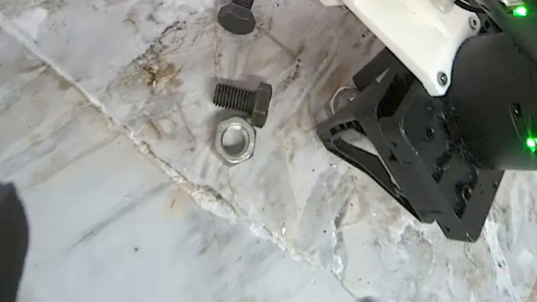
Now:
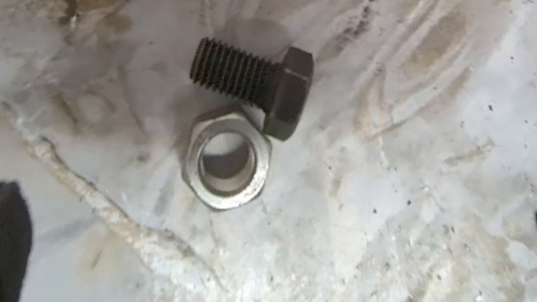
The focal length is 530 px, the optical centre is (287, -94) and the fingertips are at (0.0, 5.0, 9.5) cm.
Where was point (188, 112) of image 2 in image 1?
[213, 122]
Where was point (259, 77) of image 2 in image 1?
[246, 98]
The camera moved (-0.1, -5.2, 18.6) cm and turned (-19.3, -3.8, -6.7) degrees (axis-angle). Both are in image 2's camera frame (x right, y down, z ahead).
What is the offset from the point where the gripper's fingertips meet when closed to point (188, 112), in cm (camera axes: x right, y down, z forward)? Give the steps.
Match in image 1: (213, 122)
Lens distortion: small
Without the rotation = (213, 122) rotated by (19.3, 3.8, 6.7) degrees = (240, -75)
Disparity in y = -75 - 112 = -187 px
Pixels from centre = -75 - (-94) = 19 px
Depth = (focal length * move down - pixels from centre * move ahead) / disparity = (530 * (-5.2) - 19 * 18.6) / (-187) = (-2756 - 353.4) / (-187) = -3109.4 / (-187) = 16.6 cm
Right of the camera: about -3.1 cm
Down from the camera: about 6.0 cm
Offset = (right, down, depth) - fingertips = (-3.1, 6.0, 16.6) - (0.0, 5.0, 9.5) = (-3.1, 1.0, 7.1) cm
If I closed now, would that point be between the fingertips? no
